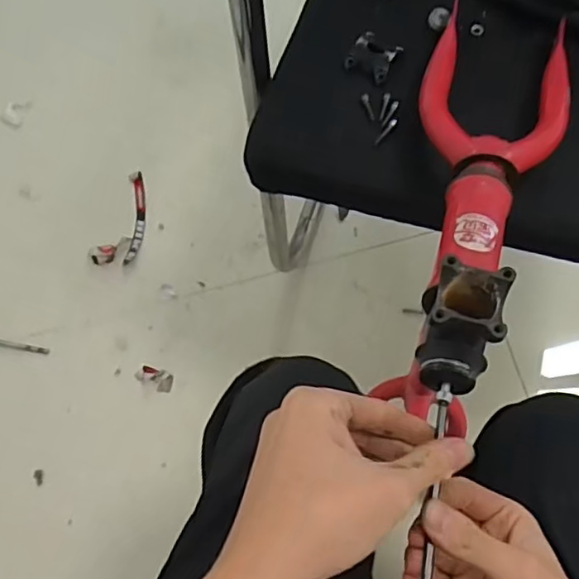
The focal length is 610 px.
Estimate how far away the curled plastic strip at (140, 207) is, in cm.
100.5
